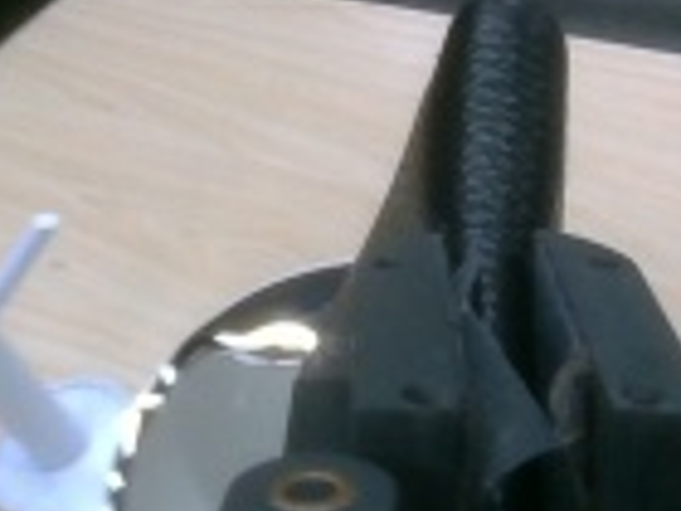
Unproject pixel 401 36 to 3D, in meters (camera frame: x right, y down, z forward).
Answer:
(0.031, -0.110, 0.529)

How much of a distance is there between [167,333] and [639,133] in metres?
0.210

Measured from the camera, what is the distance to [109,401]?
1.321 ft

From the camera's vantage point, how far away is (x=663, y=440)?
75 mm

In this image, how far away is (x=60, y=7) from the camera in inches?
25.83

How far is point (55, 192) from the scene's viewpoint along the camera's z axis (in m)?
0.524

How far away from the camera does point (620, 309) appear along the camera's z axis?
0.298 feet

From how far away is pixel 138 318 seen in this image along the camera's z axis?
445 mm

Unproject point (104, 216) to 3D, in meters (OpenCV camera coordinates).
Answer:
(-0.110, -0.018, 0.500)

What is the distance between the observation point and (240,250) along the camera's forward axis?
17.95 inches

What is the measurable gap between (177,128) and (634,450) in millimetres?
472

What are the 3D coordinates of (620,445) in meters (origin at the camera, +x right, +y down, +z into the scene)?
(0.020, 0.014, 0.075)

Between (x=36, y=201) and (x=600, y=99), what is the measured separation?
0.898 feet

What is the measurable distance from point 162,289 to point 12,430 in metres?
0.102

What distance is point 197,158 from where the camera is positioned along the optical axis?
20.10 inches

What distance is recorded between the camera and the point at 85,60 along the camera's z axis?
60.3cm
